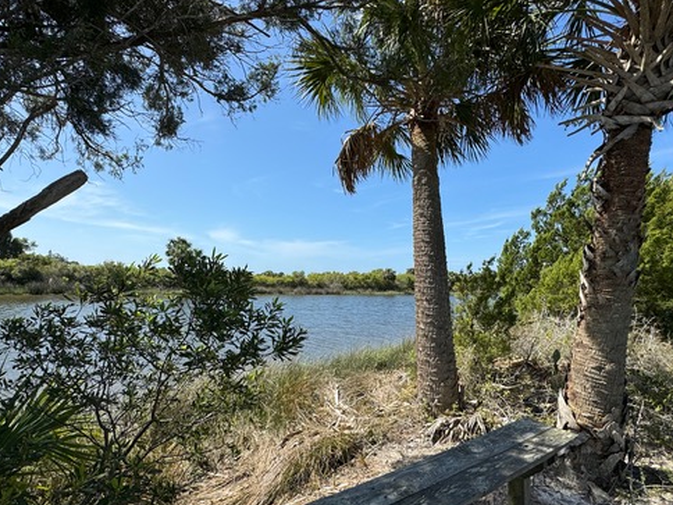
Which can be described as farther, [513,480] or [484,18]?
[484,18]

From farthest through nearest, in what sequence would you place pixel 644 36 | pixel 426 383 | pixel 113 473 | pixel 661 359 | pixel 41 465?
1. pixel 661 359
2. pixel 426 383
3. pixel 644 36
4. pixel 41 465
5. pixel 113 473

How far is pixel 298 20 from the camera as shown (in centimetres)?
261

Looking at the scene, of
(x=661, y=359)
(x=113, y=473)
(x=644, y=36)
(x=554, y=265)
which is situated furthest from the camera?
(x=554, y=265)

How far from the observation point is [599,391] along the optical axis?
2.98 meters

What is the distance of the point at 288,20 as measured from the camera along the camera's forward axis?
8.64 feet

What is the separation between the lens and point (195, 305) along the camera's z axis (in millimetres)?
1814

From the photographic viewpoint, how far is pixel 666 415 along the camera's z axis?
4.12 m

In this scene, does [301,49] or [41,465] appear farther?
[301,49]

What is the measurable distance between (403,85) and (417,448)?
3393 mm

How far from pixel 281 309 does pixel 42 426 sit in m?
1.21

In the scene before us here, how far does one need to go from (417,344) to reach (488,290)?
1.77 meters

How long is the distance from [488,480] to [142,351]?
1.94 m

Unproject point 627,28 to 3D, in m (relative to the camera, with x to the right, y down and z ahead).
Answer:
(2.23, -1.70, 3.22)

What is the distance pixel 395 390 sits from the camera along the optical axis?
518 cm

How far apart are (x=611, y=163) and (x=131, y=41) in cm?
337

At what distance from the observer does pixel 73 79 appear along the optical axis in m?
1.97

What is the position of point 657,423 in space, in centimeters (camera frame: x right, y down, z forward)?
(329, 178, 405)

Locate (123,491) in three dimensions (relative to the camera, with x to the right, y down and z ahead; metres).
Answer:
(-1.00, 1.12, 1.67)

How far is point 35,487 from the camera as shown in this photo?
6.64 feet

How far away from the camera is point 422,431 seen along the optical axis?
156 inches

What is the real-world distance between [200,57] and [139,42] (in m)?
0.35

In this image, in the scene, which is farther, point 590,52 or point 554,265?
point 554,265
